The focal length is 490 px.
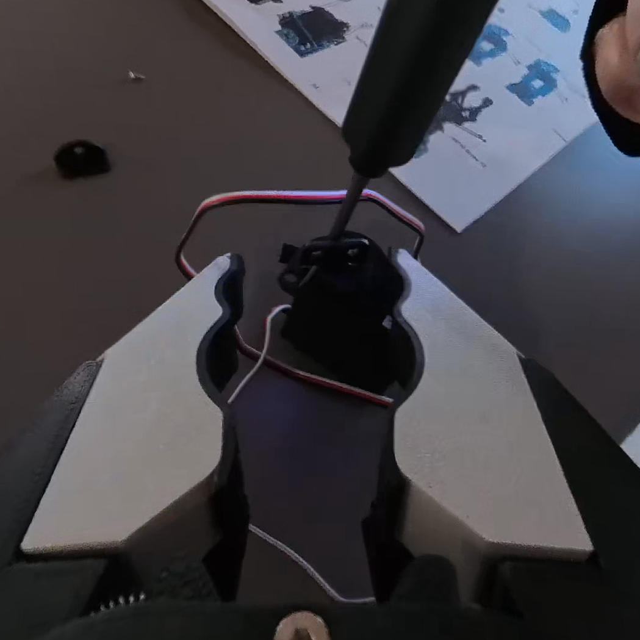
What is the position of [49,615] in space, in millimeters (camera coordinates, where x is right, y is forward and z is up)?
(-31, 57, -34)

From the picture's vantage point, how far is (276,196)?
0.680 ft

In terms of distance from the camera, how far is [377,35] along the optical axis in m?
0.084

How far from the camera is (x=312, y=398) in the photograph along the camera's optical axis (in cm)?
17.1

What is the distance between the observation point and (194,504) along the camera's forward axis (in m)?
0.070

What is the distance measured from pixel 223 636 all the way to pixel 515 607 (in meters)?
0.033

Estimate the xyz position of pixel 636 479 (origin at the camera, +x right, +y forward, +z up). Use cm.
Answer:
(4.5, 7.2, -2.3)

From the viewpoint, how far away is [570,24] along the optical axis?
0.333 metres

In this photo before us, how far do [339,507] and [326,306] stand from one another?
2.48 inches

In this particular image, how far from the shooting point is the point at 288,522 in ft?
0.496

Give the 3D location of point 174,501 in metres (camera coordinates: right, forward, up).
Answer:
(-0.020, 0.069, -0.025)

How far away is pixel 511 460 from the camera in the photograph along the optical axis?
0.244 ft

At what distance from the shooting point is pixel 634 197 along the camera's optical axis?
260 mm

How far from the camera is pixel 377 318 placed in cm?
15.1
